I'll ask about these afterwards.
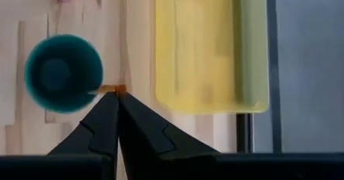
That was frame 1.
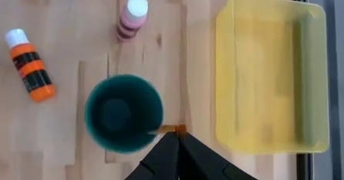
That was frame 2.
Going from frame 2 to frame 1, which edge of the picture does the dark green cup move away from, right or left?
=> right
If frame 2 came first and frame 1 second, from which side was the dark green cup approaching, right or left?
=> right
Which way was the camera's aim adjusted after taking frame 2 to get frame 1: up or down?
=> down
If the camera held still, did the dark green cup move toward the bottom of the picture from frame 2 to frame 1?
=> no
